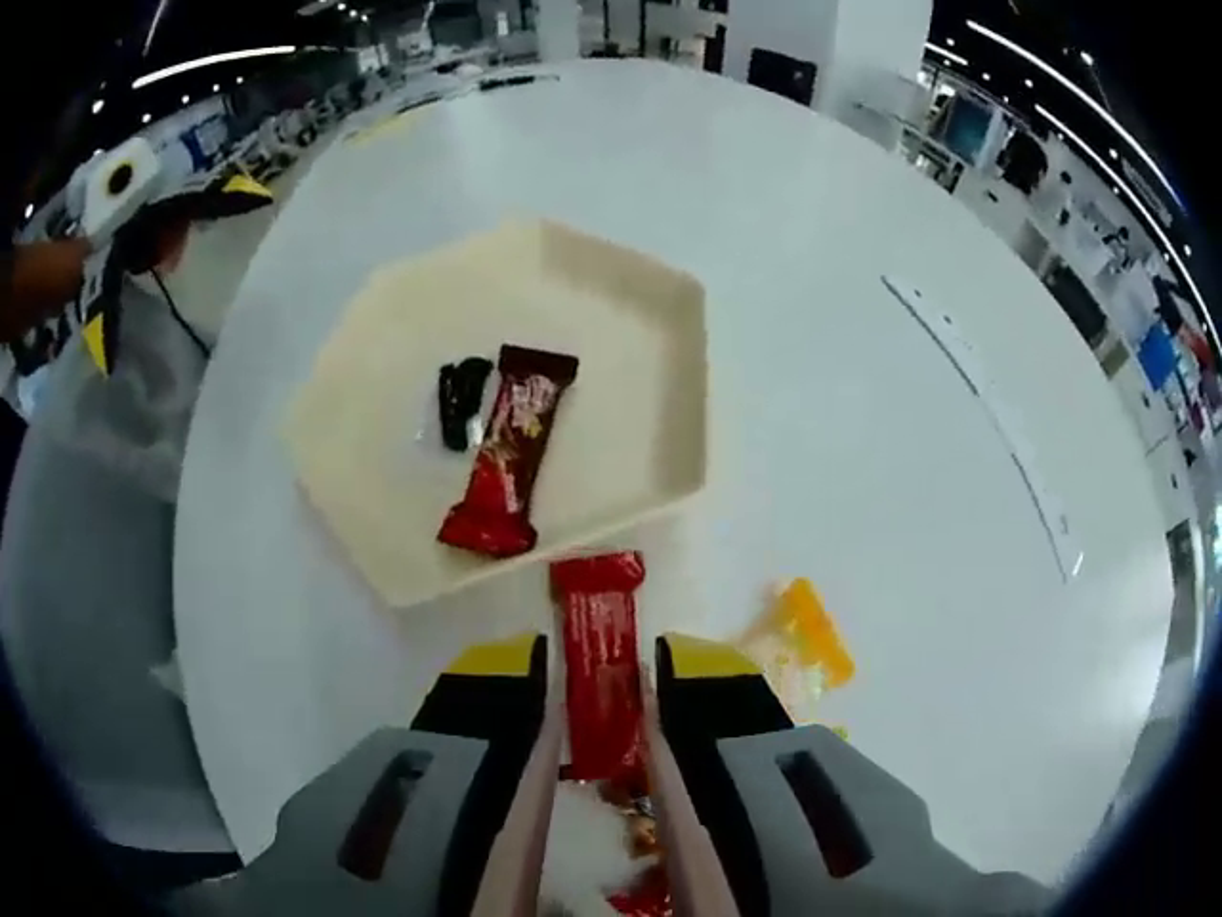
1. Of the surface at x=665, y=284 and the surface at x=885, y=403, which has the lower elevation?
the surface at x=885, y=403
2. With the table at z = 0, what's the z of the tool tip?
about 2.0 cm
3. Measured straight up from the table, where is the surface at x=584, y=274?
about 1.6 cm
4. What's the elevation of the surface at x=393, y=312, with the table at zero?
about 1.5 cm
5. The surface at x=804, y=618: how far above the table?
about 1.5 cm
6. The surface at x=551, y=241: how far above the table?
about 2.5 cm
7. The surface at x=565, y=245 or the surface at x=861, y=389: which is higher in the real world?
the surface at x=565, y=245
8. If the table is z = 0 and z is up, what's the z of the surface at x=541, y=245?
about 2.1 cm
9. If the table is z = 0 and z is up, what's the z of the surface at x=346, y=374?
about 1.6 cm
